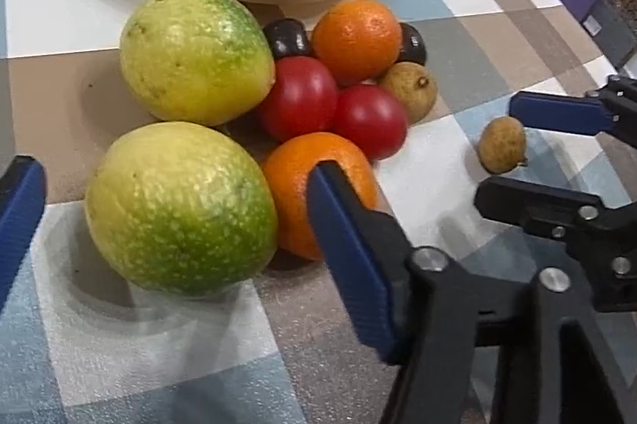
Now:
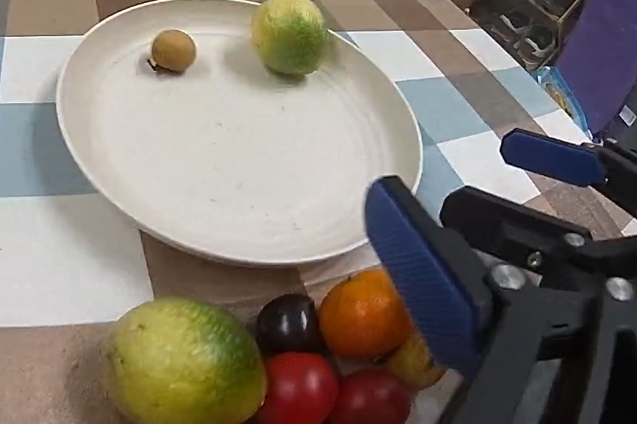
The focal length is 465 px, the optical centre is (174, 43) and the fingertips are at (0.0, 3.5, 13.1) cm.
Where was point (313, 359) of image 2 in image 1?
[315, 64]
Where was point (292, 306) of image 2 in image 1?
[287, 29]
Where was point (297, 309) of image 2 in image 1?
[292, 32]
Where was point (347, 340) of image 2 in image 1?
[342, 54]
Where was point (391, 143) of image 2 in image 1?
out of view
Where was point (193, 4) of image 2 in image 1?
out of view
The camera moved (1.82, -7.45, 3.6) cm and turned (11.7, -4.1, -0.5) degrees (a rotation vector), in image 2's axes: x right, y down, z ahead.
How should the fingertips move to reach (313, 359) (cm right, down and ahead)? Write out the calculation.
Match in image 1: (315, 64)
Lens distortion: too large to triangulate
Depth by eye ≈ 14.1 cm
Right of the camera ≈ 5.3 cm
Down from the camera ≈ 12.1 cm
From the fingertips = (right, down, depth) - fingertips = (5.3, 12.1, 14.1) - (0.0, 3.5, 13.1) = (5.3, 8.6, 1.0) cm
Between the fingers? no
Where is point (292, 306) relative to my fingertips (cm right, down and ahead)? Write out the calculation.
Match in image 1: (287, 29)
Lens distortion: too large to triangulate
Depth by eye ≈ 16.7 cm
Right of the camera ≈ 4.9 cm
Down from the camera ≈ 11.0 cm
From the fingertips = (right, down, depth) - fingertips = (4.9, 11.0, 16.7) - (0.0, 3.5, 13.1) = (4.9, 7.5, 3.6) cm
Between the fingers? no
